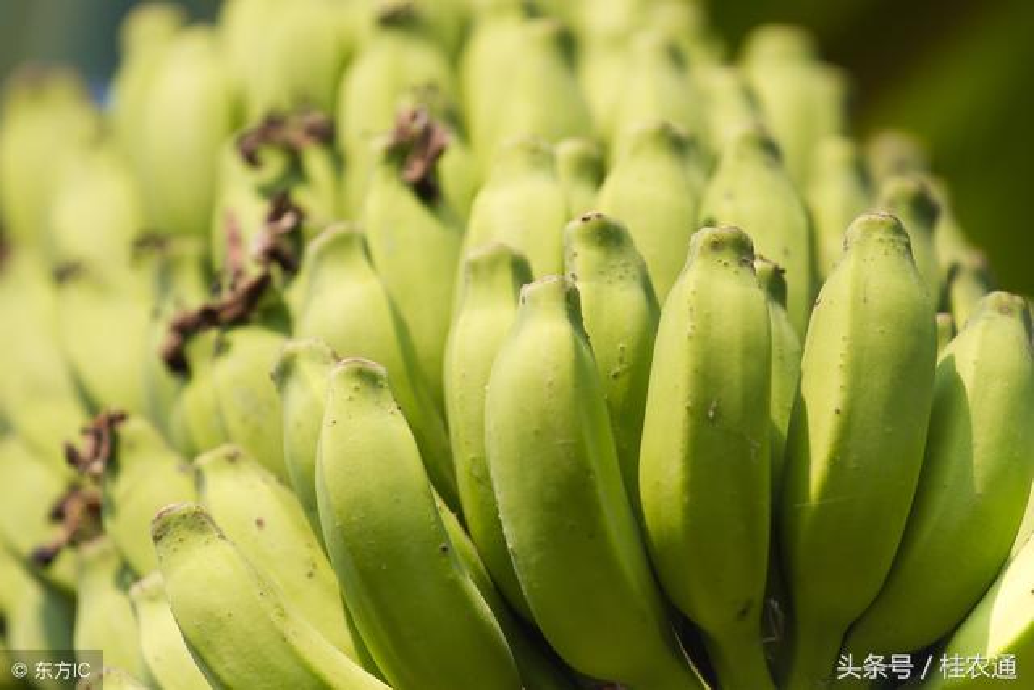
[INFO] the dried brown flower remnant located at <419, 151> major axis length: 3cm
